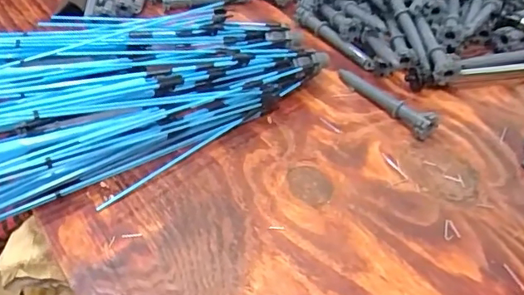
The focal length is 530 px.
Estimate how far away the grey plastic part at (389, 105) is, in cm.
43.2
